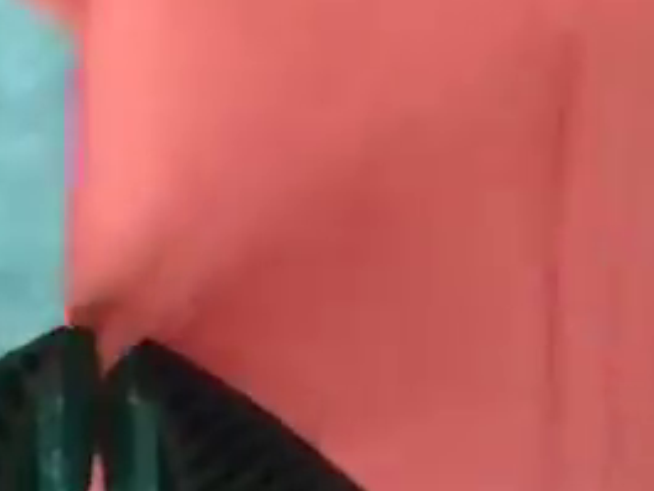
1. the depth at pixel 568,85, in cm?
It's about 13.5 centimetres away.
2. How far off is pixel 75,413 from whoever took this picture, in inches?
It's roughly 4.8 inches from the lens.
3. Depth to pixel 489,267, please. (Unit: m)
Depth: 0.151 metres.
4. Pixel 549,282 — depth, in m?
Roughly 0.152 metres.
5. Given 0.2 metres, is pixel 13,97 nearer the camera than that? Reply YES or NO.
YES
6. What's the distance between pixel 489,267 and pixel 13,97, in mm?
They're about 72 millimetres apart.
